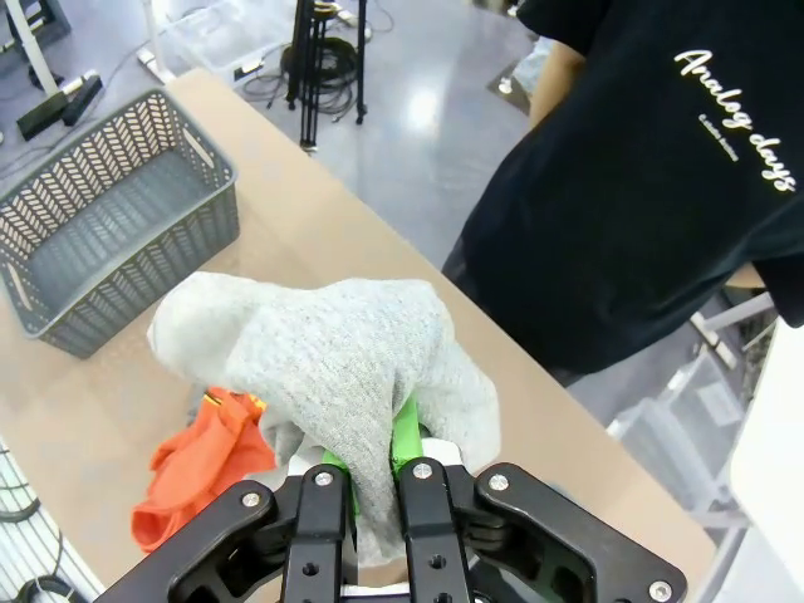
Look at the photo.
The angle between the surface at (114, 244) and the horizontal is 1 degree.
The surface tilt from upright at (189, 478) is 63 degrees.
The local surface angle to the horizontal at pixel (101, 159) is 89 degrees.
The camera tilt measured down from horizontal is 66 degrees.
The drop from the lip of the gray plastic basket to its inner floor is 12 cm.
